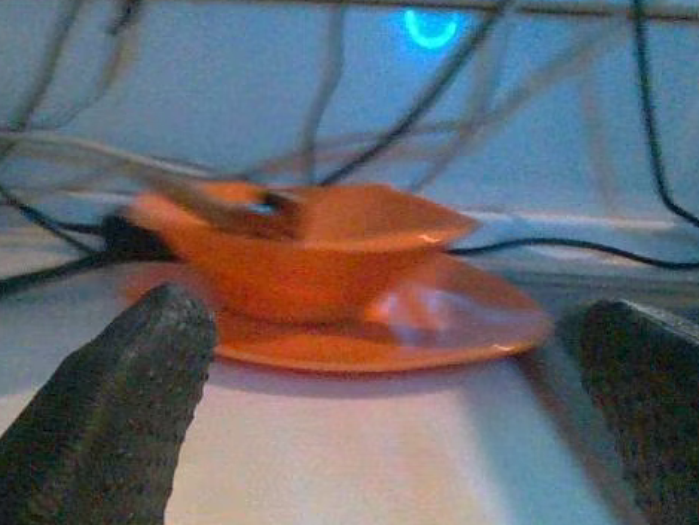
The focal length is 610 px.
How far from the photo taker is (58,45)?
48.3cm

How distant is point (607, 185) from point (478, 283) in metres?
0.190

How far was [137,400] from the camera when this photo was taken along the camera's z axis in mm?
74

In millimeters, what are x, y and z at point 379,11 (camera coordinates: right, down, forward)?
(24, -194, 469)

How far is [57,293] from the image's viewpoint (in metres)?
0.363

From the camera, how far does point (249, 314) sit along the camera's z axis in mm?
337

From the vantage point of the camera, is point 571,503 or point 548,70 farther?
point 548,70

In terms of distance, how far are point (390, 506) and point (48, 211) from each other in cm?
42.1

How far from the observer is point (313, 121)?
1.621ft

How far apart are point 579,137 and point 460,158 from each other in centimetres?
9.9

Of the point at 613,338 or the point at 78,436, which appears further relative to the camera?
the point at 613,338

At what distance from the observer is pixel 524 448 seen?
0.746ft

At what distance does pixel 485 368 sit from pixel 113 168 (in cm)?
36.5

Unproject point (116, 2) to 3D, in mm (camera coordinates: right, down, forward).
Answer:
(-181, -203, 472)

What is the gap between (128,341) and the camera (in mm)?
78

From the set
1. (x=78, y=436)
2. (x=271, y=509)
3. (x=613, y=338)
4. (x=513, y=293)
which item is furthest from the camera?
(x=513, y=293)

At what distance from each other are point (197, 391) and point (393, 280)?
9.52 inches

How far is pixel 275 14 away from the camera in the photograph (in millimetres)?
473

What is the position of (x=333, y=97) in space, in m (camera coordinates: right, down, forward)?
(-0.012, -0.132, 0.489)

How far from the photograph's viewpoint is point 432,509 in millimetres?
195

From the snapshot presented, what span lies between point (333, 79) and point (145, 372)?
1.439 ft

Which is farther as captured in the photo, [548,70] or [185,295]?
[548,70]

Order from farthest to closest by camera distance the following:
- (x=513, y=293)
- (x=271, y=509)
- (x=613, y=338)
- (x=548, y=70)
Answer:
(x=548, y=70) → (x=513, y=293) → (x=271, y=509) → (x=613, y=338)
